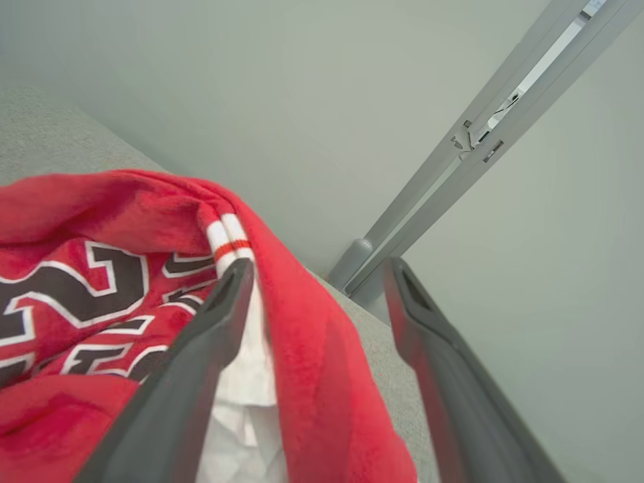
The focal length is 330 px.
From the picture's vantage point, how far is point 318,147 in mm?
547

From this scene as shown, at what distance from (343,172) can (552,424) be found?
63.1cm

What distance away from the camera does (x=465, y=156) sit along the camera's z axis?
48.8 cm

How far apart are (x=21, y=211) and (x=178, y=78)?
0.515 metres

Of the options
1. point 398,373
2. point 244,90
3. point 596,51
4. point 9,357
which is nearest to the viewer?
point 9,357

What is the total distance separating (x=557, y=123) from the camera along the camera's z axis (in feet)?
1.396

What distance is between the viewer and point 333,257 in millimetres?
664

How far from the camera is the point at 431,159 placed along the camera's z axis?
50.4 cm

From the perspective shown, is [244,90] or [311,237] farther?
[311,237]

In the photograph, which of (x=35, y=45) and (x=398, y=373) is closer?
(x=398, y=373)

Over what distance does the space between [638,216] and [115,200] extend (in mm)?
584

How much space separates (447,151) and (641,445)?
63.7cm

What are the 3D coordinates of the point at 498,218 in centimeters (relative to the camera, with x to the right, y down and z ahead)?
(26.6, -3.5, 51.1)

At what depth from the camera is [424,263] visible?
0.601 metres

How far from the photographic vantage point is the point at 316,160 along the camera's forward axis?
1.846ft

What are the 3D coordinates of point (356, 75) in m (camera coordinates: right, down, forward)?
(0.049, -0.236, 0.471)

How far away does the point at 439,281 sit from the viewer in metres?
0.605

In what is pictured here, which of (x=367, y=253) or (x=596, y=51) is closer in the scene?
(x=596, y=51)

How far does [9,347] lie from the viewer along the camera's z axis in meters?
0.124

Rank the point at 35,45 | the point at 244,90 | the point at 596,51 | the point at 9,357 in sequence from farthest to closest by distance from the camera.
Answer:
1. the point at 35,45
2. the point at 244,90
3. the point at 596,51
4. the point at 9,357

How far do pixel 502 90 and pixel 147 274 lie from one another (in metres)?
0.466

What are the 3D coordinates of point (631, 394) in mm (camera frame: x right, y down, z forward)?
(515, 254, 551)

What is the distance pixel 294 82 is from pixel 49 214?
17.21 inches
